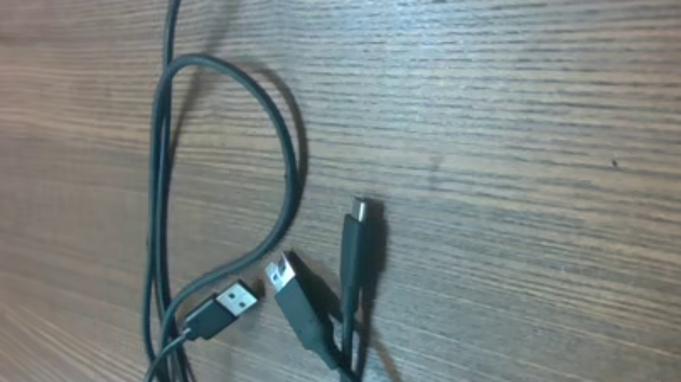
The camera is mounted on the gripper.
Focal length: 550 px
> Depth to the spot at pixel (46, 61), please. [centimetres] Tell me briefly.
From the viewpoint of this photo, the spot at pixel (46, 61) is 31.0 cm away.
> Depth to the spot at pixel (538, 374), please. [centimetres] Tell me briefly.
From the viewpoint of this photo, the spot at pixel (538, 374) is 15.6 cm away.
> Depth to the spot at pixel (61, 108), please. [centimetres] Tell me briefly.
From the viewpoint of this photo, the spot at pixel (61, 108) is 30.8 cm away.
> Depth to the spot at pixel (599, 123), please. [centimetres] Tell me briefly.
From the viewpoint of this photo, the spot at pixel (599, 123) is 13.5 cm away.
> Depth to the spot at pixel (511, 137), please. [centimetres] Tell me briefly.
From the viewpoint of this photo, the spot at pixel (511, 137) is 15.1 cm away.
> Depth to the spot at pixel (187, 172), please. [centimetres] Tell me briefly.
From the viewpoint of this photo, the spot at pixel (187, 172) is 24.9 cm away.
